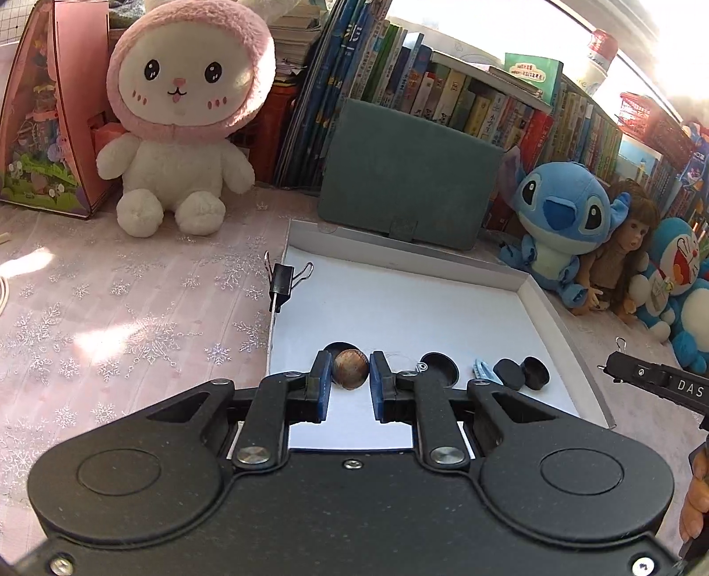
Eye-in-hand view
Q1. Would you say the pale blue hair clip at pixel (483, 369) sits under 11 centimeters away from the camera?
A1. No.

Q2. Would you say the shallow white tray at pixel (544, 301) sits under 14 centimeters away from the camera?
A2. No.

Q3. Work out how far the green case at pixel (407, 172) is from the camera's viewpoint.
A3. It's about 37.5 centimeters away.

Q4. Depth to the pink-hooded bunny plush at pixel (177, 118), please.
A4. The camera is 23.5 centimeters from the pink-hooded bunny plush at pixel (177, 118).

Q5. For this image, determine the depth of the small black binder clip at pixel (283, 284).
A5. The small black binder clip at pixel (283, 284) sits about 23.4 centimeters away.

Q6. Okay, how far behind the brown shell at pixel (351, 373) does pixel (547, 73) sit?
A6. Looks like 23.2 centimeters.

Q7. Give me the direct distance from the small black binder clip at pixel (283, 284) to the pale blue hair clip at pixel (483, 369).
A7. Estimated: 17.8 centimeters.

